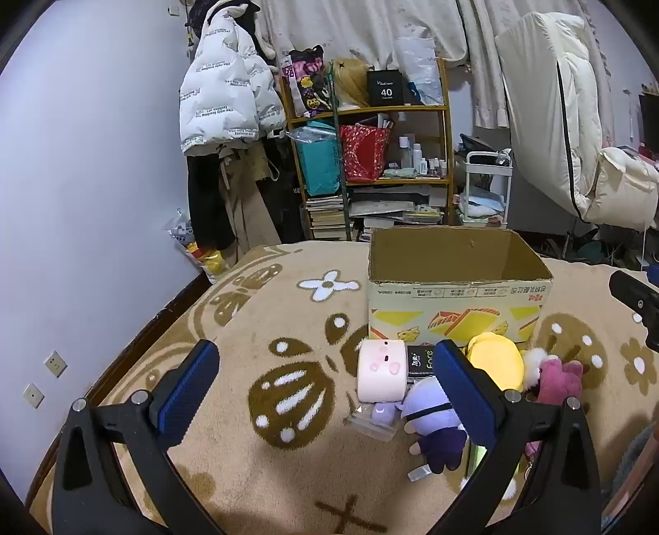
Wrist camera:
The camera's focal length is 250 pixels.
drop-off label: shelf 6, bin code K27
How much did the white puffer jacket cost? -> Can't tell from the photo.
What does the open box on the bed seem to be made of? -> It seems to be made of cardboard.
Going by depth from the camera, is the dark packet at [419, 362] the nearer one relative to the beige blanket at [255, 329]? Return a boolean. -> True
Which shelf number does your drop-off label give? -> Shelf 6.
The empty cardboard box at [457, 288] further away than the purple doll at [433, 416]? Return a boolean. -> True
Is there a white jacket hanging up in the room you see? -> Yes, a white puffer jacket is hanging by the wall.
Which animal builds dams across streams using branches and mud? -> Beavers build dams from branches and mud.
